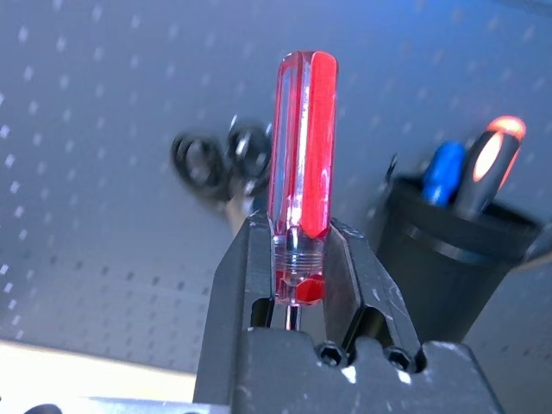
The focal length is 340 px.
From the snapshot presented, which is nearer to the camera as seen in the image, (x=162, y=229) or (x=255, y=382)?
(x=255, y=382)

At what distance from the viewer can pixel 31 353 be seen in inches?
14.83

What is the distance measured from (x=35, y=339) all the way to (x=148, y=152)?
26.7 cm

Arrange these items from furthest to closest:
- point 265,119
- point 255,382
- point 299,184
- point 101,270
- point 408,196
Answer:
point 101,270
point 265,119
point 408,196
point 299,184
point 255,382

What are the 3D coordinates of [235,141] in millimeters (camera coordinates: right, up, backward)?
(-25, 45, -219)

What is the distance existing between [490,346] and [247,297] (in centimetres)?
37.2

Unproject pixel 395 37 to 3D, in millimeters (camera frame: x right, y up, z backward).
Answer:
(77, 109, -211)

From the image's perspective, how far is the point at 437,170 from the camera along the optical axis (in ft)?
0.713

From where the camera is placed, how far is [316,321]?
0.322m

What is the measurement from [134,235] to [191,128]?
0.367 ft

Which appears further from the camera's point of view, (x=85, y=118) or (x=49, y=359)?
(x=49, y=359)

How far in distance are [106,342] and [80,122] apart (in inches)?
9.48

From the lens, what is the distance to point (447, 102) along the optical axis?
0.229m

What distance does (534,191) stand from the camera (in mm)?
258

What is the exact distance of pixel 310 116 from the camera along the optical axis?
112 mm

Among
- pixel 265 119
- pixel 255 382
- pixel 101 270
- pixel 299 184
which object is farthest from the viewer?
pixel 101 270

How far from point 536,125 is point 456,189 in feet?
0.273

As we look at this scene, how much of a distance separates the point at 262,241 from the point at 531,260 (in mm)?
299

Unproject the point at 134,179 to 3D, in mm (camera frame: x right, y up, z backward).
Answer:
(-109, 25, -269)

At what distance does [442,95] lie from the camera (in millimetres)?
227

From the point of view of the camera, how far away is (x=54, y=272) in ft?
1.049

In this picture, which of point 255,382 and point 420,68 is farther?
point 420,68

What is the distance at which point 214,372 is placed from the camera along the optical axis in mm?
63
